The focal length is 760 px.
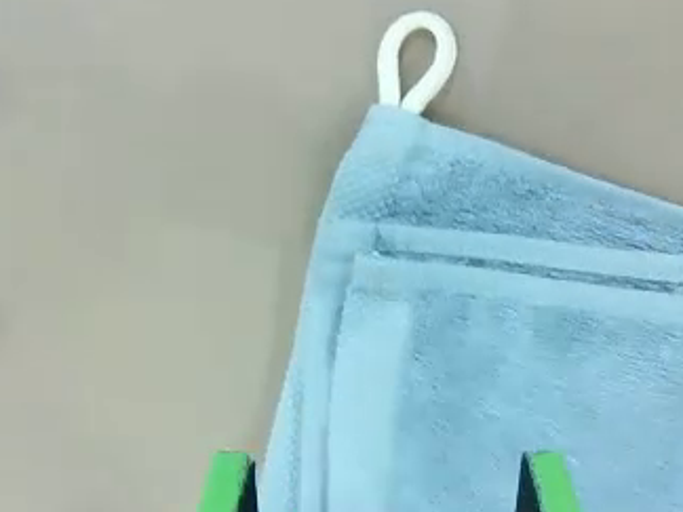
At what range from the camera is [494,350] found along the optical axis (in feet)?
0.74

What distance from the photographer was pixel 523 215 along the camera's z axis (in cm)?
21.8

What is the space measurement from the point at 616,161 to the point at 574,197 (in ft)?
0.06

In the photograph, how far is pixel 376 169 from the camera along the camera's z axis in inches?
8.70

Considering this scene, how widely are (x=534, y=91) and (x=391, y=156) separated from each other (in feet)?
0.15

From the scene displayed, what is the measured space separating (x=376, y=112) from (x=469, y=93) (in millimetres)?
28

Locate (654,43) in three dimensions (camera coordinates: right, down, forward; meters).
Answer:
(0.092, -0.064, 0.207)

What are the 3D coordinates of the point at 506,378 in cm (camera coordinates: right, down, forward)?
(5.0, 3.7, 22.5)

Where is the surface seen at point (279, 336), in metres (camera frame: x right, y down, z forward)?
(-0.019, 0.025, 0.235)

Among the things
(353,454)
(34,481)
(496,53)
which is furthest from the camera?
(34,481)

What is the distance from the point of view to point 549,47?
0.21 meters

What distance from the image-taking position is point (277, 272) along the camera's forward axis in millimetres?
233

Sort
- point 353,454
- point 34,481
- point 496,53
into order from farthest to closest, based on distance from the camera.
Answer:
point 34,481 → point 353,454 → point 496,53

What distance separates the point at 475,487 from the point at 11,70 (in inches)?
8.11

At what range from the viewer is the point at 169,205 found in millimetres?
235

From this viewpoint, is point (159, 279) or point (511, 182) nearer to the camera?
point (511, 182)

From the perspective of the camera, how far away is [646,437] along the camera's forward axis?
0.726 feet

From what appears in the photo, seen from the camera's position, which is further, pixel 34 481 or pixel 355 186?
pixel 34 481

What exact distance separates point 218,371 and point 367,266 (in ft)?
0.20

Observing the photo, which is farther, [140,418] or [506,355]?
[140,418]

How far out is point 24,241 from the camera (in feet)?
0.80

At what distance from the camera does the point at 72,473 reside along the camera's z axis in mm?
254
